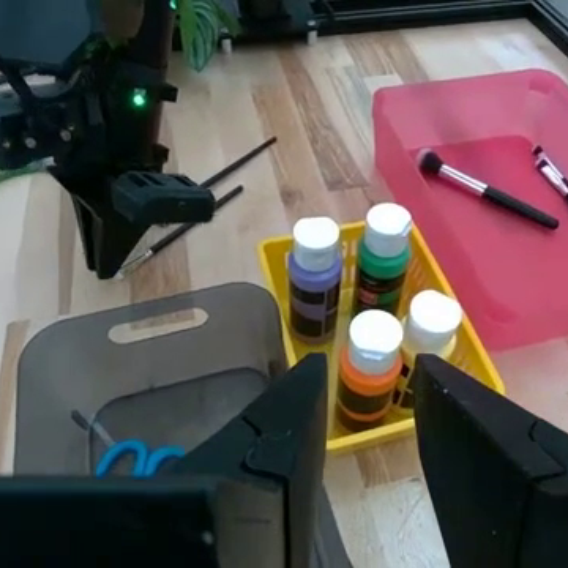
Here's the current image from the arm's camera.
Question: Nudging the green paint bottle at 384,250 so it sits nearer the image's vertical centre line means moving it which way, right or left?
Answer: left

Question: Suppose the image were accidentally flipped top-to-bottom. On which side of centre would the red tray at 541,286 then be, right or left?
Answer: right

